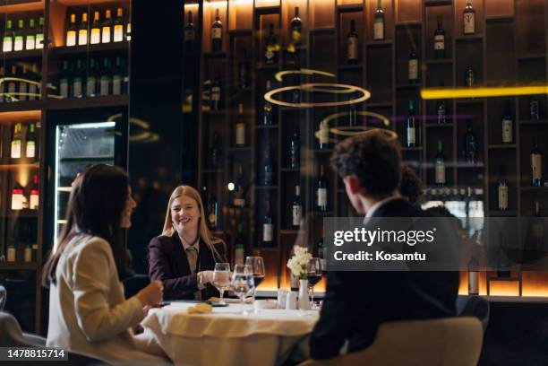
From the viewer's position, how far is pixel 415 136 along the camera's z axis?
476 centimetres

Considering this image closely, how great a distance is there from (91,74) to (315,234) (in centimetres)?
214

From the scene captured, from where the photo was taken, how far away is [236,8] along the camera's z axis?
17.1 ft

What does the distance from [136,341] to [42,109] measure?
3043 mm

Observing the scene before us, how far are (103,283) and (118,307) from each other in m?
0.11

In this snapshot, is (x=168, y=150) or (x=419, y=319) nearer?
(x=419, y=319)

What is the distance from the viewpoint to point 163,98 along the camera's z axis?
487 centimetres

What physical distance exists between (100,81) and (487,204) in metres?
3.04

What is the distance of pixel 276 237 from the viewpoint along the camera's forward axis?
4953 millimetres

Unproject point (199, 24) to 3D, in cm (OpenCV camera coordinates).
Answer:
(-58, -123, 508)

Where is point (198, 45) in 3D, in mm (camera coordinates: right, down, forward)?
(-587, -1066, 5082)

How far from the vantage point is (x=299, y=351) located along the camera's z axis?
2.61 meters

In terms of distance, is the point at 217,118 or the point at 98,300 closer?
the point at 98,300

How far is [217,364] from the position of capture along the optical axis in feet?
8.00

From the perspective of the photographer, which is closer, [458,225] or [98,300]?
[98,300]

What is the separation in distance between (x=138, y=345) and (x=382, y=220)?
122 cm

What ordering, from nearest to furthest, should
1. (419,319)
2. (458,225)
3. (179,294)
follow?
(419,319) → (179,294) → (458,225)

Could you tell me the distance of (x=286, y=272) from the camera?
4.96m

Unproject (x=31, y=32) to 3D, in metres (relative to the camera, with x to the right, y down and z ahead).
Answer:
(-1.98, -1.23, 5.36)

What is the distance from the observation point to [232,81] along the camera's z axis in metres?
5.11

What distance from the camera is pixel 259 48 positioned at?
512cm

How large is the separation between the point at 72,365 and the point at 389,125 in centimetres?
339

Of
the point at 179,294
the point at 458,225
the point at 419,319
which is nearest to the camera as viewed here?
the point at 419,319
